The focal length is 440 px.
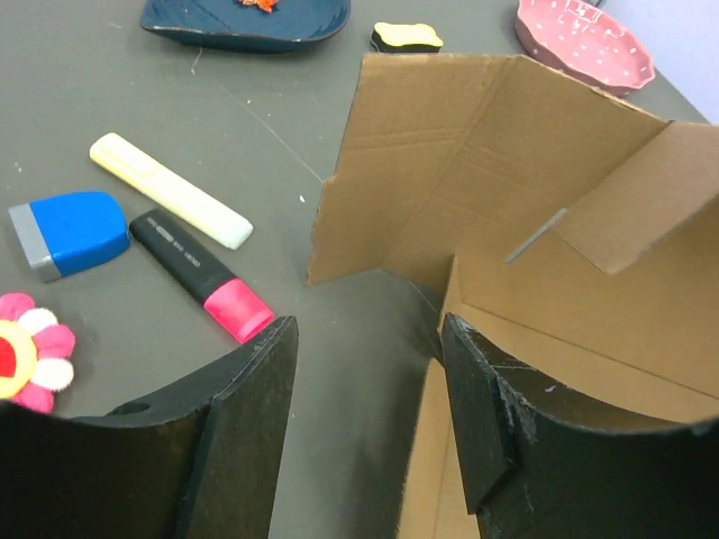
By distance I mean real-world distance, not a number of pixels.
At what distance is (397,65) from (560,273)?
162 millimetres

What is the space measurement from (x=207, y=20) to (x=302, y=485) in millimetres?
382

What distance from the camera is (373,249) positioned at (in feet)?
0.92

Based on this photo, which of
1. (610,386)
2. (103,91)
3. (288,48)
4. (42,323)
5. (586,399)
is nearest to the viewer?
(586,399)

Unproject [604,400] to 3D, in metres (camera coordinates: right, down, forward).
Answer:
(0.165, 0.090, 0.299)

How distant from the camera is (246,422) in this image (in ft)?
0.30

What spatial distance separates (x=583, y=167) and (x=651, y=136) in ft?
0.09

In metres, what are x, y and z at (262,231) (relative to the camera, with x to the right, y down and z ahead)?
(-0.071, -0.026, 0.303)

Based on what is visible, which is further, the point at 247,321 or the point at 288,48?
the point at 288,48

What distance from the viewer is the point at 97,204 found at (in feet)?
0.85

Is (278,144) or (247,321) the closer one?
(247,321)

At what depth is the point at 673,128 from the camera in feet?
0.54

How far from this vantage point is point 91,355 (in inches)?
9.22

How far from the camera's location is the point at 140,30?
37.2 cm

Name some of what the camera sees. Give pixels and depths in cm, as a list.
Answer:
- black-and-pink marker [202, 275]: 25.8 cm
- yellow marker [169, 206]: 28.5 cm
- blue eraser [67, 230]: 24.4 cm
- flower toy [28, 354]: 20.9 cm

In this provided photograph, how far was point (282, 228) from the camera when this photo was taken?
1.014 feet

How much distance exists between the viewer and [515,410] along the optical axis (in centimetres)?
7.5
